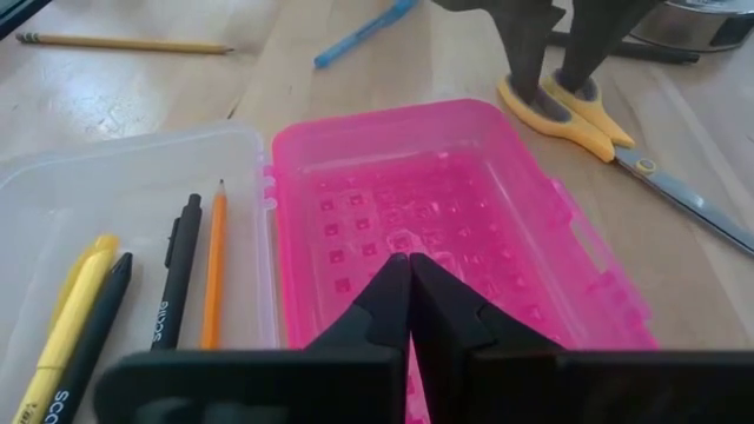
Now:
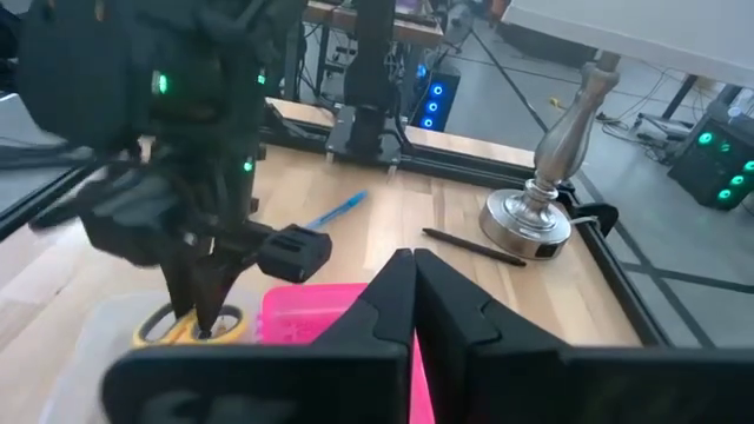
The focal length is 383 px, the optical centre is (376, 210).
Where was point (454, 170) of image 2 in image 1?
out of view
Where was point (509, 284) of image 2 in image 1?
[674, 92]
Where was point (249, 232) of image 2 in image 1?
moved
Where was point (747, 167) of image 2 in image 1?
out of view
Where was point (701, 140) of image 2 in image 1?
out of view
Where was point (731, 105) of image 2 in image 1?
out of view
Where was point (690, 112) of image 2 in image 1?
out of view
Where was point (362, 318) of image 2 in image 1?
on the gripper
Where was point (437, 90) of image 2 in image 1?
out of view
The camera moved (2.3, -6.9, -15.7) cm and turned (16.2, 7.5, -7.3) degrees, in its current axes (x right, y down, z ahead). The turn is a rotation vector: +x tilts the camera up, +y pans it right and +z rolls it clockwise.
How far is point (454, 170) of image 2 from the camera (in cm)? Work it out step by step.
Same point in image 1: out of view, so can't triangulate
Depth by eye ≈ 66.3 cm
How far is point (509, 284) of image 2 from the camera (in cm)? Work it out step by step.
Same point in image 1: (674, 92)
Lens distortion: small
With the camera's turn undone = (674, 92) rotated by (-16.2, -7.5, 7.3) degrees = (598, 240)
Disparity in x = 598 - 509 = 89 px
Pixels from centre = 598 - 376 = 222 px
Depth = (focal length · move right - pixels from centre · move ahead) / disparity = (383 · 2.3 - 222 · (-15.7)) / 89 = (880.9 - (-3485.4)) / 89 = 4366.3 / 89 = 49.1 cm
